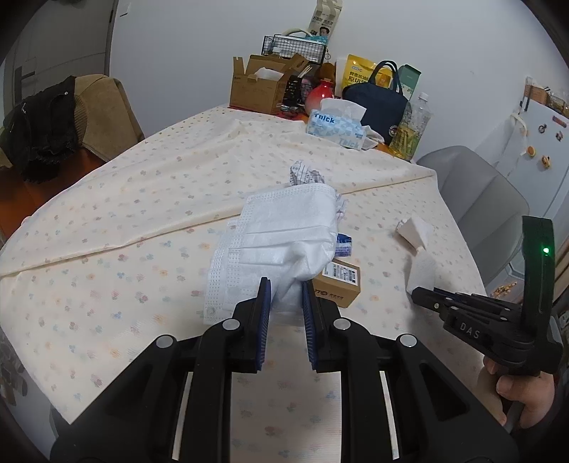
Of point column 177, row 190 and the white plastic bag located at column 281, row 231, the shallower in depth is the white plastic bag located at column 281, row 231.
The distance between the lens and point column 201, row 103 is 990 mm.
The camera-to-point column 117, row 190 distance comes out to 221 mm.
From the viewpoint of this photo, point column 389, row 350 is 66 mm away.
